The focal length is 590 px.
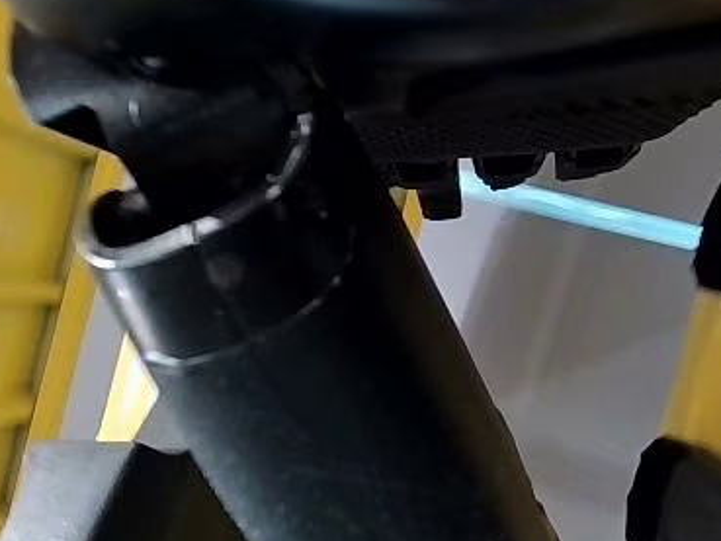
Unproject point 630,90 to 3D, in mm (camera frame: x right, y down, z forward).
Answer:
(30, -20, 65)

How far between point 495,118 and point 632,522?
60.0 centimetres

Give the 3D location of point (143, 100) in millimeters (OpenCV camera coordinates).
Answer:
(-20, -16, 61)

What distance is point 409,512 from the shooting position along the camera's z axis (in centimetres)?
6.3

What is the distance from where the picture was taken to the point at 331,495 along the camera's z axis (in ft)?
0.205

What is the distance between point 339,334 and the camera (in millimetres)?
58

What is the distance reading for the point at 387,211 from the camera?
6.4 cm

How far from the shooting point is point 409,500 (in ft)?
0.207

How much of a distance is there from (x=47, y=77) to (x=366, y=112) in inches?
1.22

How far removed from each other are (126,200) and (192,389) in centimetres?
2.1

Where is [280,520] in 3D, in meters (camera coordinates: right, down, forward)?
(-0.009, 0.027, 0.064)

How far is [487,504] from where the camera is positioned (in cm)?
6.7

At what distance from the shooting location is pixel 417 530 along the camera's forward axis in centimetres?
6.4

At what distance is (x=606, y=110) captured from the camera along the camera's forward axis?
6.9cm

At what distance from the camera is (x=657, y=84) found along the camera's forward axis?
0.064 metres

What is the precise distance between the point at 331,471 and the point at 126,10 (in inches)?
1.87

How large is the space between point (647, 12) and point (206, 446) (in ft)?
0.201
